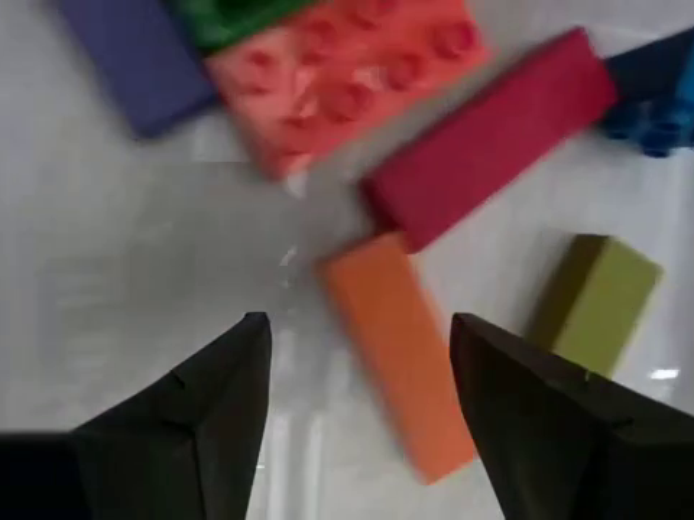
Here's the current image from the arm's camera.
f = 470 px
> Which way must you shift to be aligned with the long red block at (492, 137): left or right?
right
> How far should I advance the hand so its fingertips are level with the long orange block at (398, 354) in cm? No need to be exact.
roughly 2 cm
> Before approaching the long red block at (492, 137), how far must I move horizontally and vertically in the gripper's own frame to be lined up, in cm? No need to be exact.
right: 4 cm, then up: 4 cm
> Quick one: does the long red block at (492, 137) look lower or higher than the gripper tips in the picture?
higher
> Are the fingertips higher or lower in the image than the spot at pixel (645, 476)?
higher
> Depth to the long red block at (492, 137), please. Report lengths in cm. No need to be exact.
roughly 13 cm
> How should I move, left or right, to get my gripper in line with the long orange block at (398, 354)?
right
